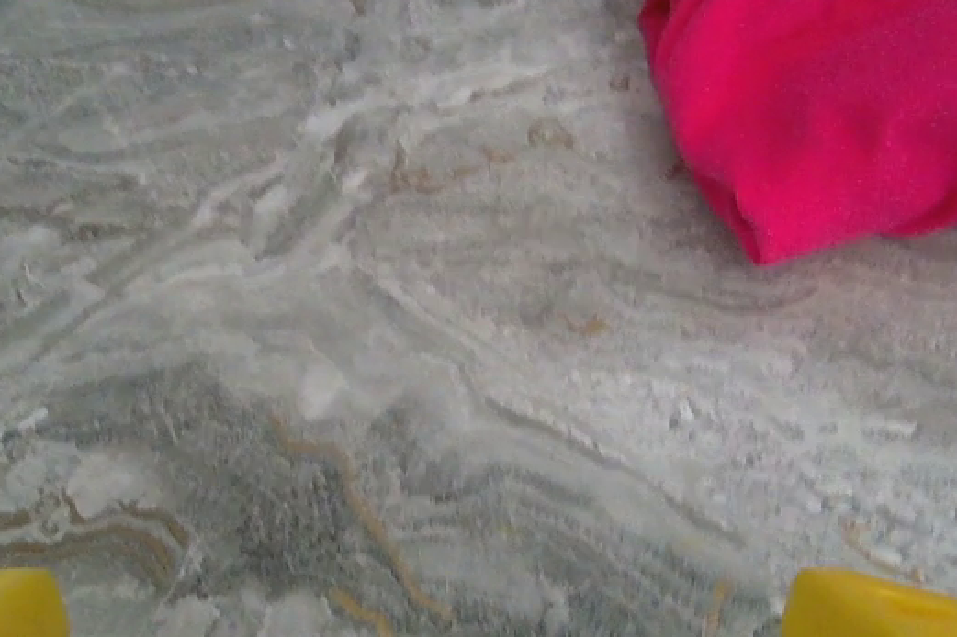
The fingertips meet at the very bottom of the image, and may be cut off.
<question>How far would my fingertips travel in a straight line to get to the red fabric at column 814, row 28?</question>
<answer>6.9 in.</answer>
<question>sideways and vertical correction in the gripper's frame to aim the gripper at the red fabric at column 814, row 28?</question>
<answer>Right 3.9 in, up 2.6 in.</answer>
